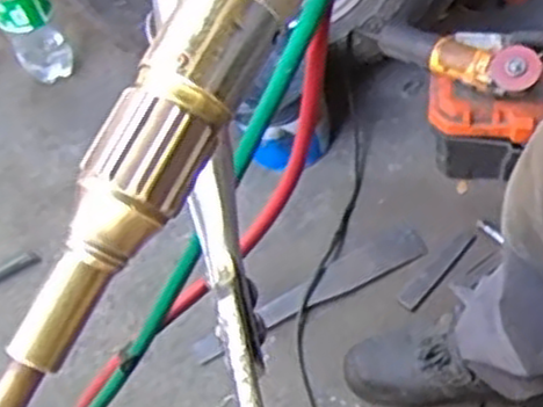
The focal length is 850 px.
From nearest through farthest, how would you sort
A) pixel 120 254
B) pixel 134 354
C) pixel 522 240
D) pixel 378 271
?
pixel 120 254, pixel 134 354, pixel 522 240, pixel 378 271

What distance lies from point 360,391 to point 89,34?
2.988 ft

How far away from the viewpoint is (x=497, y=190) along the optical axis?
1.463 metres

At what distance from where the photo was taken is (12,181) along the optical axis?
1619mm

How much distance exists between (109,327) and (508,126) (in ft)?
2.361

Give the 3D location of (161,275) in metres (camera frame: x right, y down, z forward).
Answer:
(-0.183, 0.120, 1.476)

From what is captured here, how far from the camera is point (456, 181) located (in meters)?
1.486

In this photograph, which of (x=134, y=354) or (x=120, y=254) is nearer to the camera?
(x=120, y=254)

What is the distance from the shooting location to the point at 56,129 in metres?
1.681

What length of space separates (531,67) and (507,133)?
0.135m

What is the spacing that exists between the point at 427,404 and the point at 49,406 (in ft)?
1.996

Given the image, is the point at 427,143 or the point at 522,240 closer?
the point at 522,240

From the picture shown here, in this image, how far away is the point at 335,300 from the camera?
4.572ft

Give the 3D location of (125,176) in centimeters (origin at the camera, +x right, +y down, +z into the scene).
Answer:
(-3.3, -0.6, 19.6)

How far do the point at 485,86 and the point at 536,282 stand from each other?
0.479 metres

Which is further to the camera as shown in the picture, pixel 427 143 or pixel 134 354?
pixel 427 143

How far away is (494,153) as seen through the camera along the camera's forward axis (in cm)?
142.7

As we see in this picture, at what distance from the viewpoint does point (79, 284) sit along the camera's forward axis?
0.655 feet

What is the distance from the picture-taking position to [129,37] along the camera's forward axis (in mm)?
1558

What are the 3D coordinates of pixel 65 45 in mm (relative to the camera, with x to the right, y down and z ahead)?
(-407, -315, 1715)

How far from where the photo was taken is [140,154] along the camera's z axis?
0.648 feet

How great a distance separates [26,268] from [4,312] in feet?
0.275

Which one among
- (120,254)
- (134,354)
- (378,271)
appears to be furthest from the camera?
(378,271)
